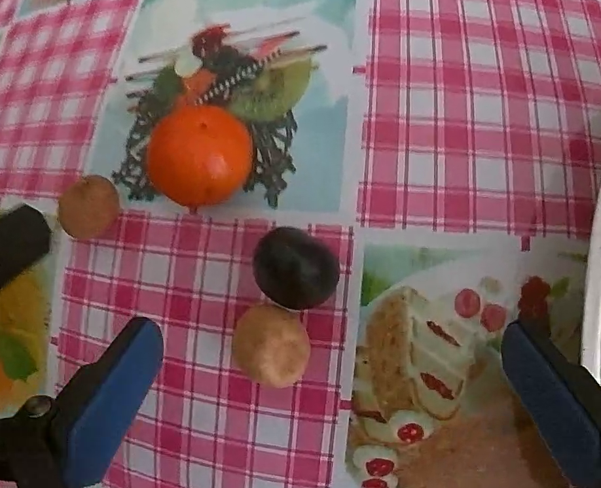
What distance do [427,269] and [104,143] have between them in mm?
147

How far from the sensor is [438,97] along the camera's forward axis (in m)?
0.139

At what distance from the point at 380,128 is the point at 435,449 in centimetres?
11.8

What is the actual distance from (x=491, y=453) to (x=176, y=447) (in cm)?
11.6

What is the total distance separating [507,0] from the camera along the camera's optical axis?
0.456 feet

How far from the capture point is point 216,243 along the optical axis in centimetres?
14.6

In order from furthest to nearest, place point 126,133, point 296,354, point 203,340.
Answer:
point 126,133 → point 203,340 → point 296,354

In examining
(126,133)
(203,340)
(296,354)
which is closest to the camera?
(296,354)

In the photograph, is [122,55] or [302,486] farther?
[122,55]

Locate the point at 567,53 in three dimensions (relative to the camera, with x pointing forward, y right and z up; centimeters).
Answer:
(13.1, 11.5, 8.1)

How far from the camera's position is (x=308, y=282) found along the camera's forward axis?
0.118 metres

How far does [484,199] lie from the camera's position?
0.131m

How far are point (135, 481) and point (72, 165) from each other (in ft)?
0.467

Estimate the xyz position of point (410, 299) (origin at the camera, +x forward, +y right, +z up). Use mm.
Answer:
(131, 37, -19)

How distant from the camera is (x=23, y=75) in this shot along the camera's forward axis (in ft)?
0.606

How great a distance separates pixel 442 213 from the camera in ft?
0.437

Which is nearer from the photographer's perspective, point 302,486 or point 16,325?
point 302,486

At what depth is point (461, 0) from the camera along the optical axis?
14.3 cm

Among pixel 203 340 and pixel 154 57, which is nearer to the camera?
pixel 203 340

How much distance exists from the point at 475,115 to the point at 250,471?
0.157 meters

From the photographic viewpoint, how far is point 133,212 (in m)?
0.155

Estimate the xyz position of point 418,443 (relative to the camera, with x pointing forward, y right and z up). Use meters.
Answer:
(0.123, 0.039, -0.070)

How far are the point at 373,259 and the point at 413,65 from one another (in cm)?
7.8
